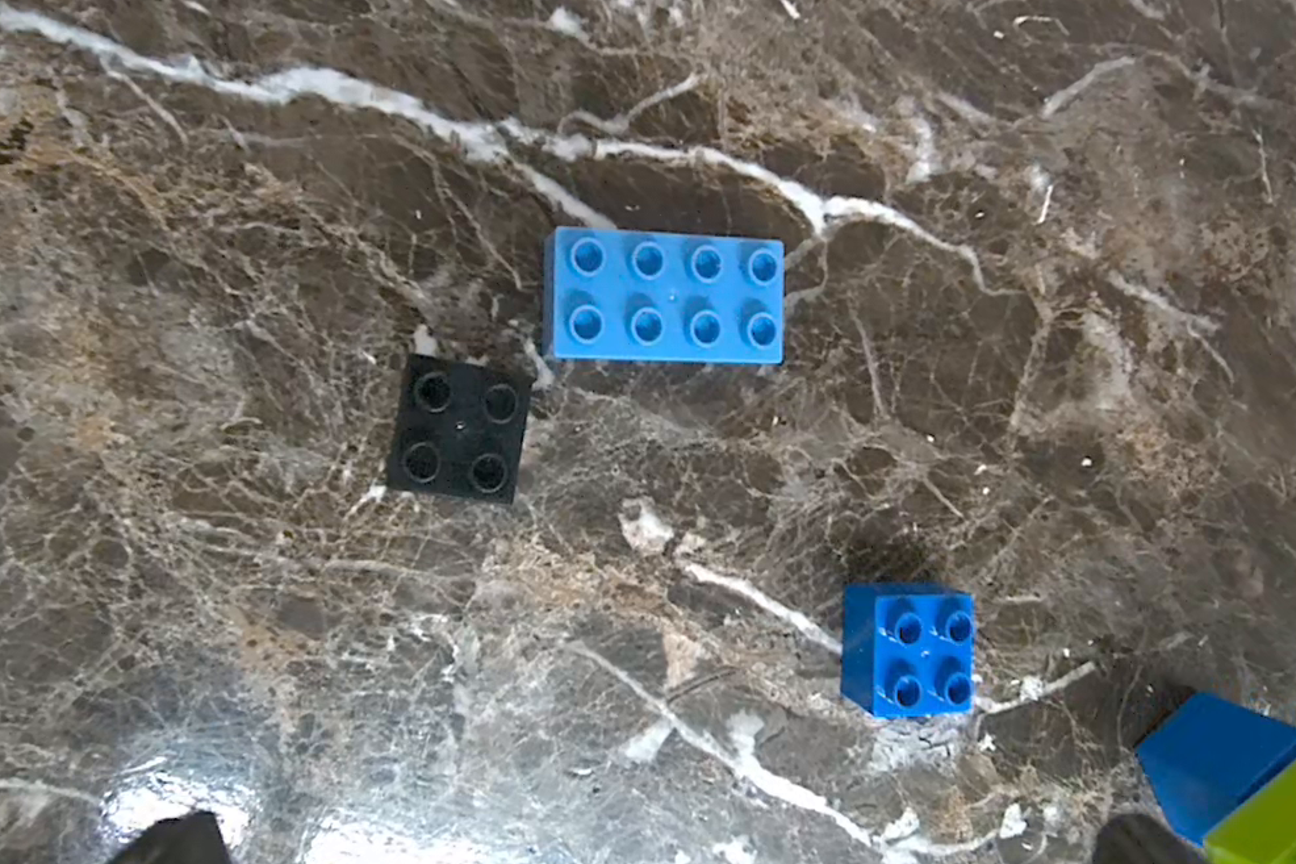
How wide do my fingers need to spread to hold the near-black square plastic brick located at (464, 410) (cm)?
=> 3.1
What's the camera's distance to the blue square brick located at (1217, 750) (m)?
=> 0.274
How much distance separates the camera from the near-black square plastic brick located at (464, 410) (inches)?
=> 8.6
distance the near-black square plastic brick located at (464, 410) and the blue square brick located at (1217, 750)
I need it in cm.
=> 25.1
